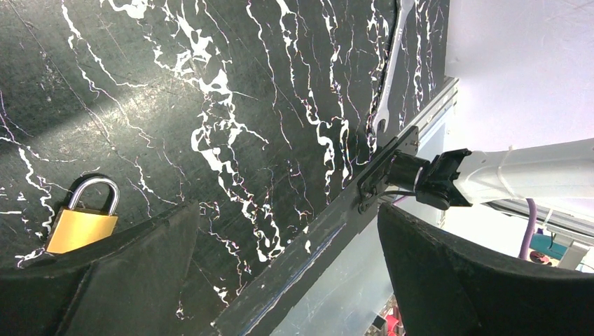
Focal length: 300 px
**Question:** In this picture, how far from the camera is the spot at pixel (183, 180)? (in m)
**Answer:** 0.270 metres or so.

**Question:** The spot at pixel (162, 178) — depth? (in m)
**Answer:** Roughly 0.255 metres from the viewpoint.

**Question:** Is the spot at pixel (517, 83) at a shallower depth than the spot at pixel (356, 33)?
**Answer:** no

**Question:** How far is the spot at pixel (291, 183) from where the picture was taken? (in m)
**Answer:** Around 0.380 metres.

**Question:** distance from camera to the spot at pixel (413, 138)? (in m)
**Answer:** Its depth is about 0.598 metres.

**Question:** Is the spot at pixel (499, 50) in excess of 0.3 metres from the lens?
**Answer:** yes

